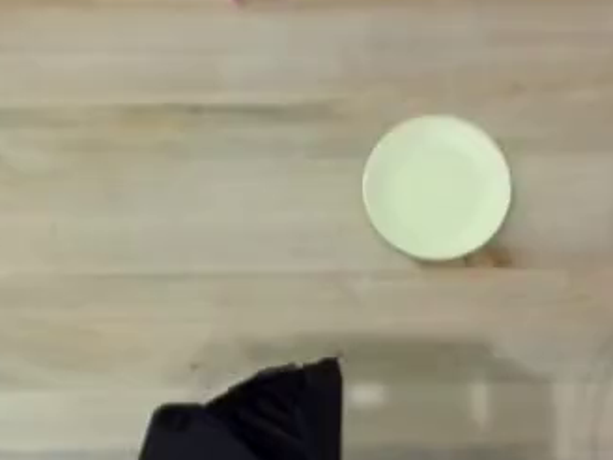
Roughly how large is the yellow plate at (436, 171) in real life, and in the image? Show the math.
True size ≈ 11.5 cm
Edges: (363, 187), (511, 187)
Size in pixels = 511 − 363 = 148 px
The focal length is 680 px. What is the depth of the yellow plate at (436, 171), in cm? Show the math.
Distance = focal length × true size ÷ size in pixels = 680 × 11.5 ÷ 148 = 52.8 cm
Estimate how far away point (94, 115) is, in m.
0.55
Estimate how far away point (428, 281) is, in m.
0.53
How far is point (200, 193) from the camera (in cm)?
54.1
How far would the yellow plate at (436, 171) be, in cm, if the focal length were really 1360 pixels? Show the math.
Distance = focal length × true size ÷ size in pixels = 1360 × 11.5 ÷ 148 = 105.7 cm
